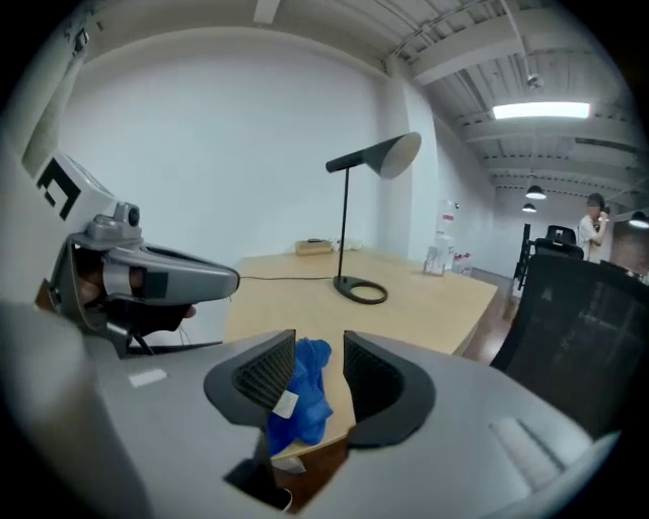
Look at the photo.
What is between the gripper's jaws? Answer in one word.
Cloth
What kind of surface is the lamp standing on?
The lamp is standing on a light wooden table.
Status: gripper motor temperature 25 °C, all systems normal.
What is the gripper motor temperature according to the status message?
The gripper motor temperature is 25 °C.
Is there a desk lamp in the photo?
Yes, there is a desk lamp in the photo.
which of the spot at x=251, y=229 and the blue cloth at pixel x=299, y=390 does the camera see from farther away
The spot at x=251, y=229 sits farther back.
